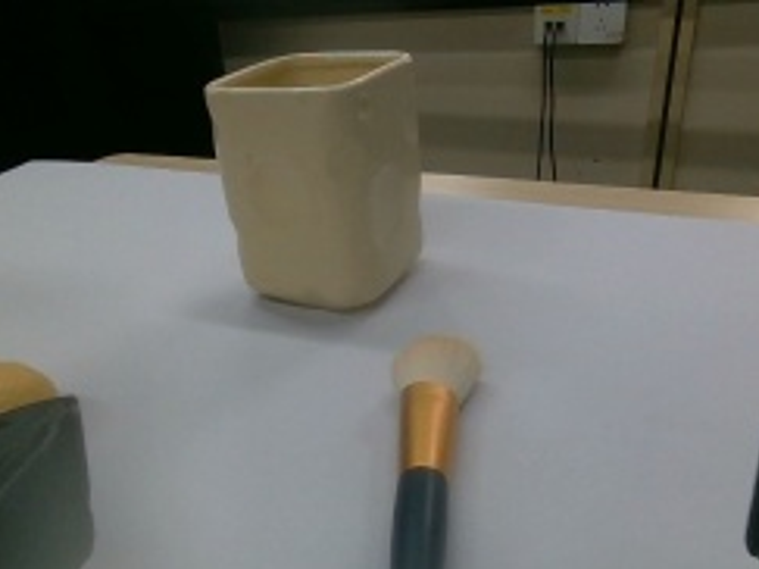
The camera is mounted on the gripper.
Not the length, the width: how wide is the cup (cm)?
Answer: 9.6cm
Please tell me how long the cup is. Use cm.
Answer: 13.6cm
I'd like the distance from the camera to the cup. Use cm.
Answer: 29.0cm
